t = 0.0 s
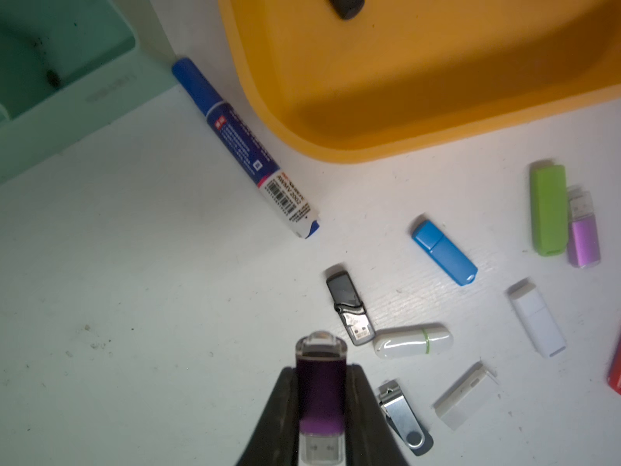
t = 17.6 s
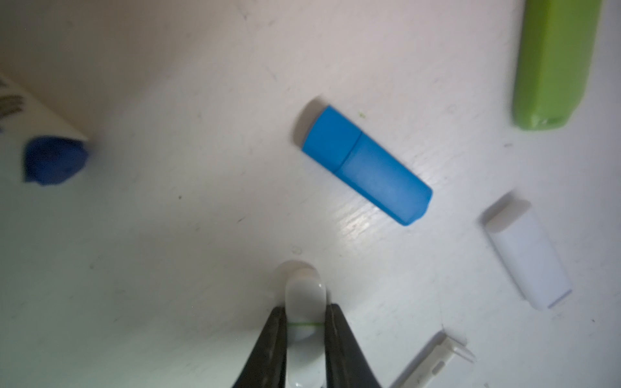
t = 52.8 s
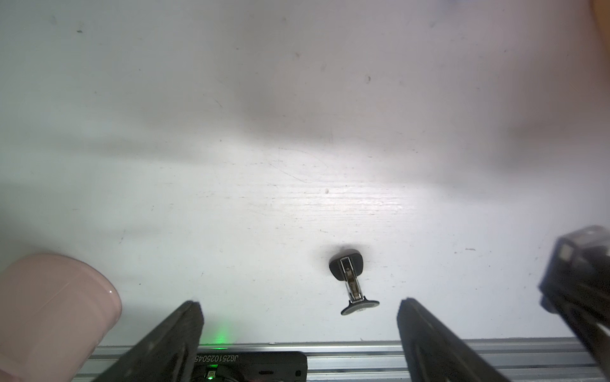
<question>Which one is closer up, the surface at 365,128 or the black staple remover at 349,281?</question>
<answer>Should be the surface at 365,128.</answer>
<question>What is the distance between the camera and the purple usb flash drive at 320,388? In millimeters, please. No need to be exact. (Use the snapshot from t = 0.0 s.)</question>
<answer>Depth: 82 millimetres.</answer>
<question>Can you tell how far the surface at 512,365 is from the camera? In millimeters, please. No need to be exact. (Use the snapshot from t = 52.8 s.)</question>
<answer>It's about 269 millimetres away.</answer>
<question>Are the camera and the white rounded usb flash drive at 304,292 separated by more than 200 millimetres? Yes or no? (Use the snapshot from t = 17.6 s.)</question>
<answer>No</answer>
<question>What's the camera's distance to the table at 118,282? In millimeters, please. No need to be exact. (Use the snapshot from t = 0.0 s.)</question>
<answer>Roughly 206 millimetres from the viewpoint.</answer>
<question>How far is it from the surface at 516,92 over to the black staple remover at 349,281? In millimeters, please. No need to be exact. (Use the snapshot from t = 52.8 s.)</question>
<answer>Somewhere around 177 millimetres.</answer>
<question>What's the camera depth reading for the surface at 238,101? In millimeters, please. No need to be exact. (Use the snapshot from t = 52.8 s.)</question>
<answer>Depth: 137 millimetres.</answer>
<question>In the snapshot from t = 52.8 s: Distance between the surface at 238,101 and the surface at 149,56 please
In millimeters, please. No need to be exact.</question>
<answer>The distance is about 54 millimetres.</answer>
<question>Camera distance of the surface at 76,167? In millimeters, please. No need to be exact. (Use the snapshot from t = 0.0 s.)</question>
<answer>Somewhere near 191 millimetres.</answer>
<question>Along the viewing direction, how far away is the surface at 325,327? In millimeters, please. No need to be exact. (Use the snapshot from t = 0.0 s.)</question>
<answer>Close to 201 millimetres.</answer>
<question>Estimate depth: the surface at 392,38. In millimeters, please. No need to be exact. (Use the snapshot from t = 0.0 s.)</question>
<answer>160 millimetres.</answer>
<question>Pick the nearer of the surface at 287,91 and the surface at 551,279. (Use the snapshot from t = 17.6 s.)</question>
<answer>Pretty sure it's the surface at 287,91.</answer>
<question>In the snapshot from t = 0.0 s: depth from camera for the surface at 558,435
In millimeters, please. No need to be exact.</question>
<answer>It's 202 millimetres away.</answer>
